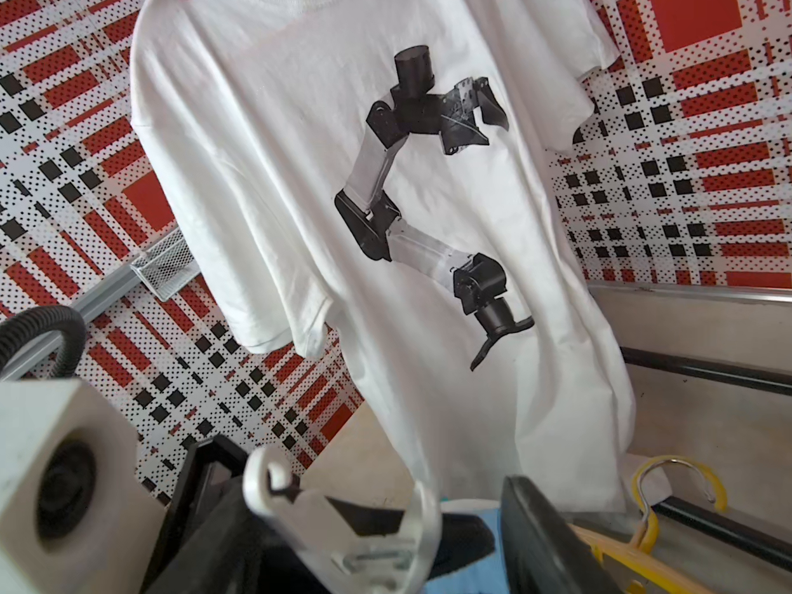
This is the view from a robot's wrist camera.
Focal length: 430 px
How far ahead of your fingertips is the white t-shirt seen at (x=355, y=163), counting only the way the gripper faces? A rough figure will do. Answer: Roughly 34 centimetres ahead of the tips.
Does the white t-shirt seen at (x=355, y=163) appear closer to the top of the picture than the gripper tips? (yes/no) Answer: Yes.
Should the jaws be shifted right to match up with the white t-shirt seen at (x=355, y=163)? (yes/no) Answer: No.
